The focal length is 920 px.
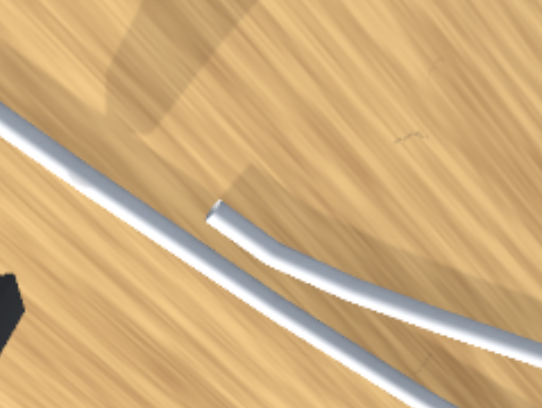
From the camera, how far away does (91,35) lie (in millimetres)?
153

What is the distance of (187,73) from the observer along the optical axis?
15.5 cm

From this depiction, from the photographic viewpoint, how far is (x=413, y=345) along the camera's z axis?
0.175 metres

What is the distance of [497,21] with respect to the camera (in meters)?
0.147

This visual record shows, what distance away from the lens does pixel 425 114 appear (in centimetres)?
15.5

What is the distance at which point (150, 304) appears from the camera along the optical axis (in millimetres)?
175

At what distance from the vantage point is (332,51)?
0.151 m

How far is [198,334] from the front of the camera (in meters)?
0.177

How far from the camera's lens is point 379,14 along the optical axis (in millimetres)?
148
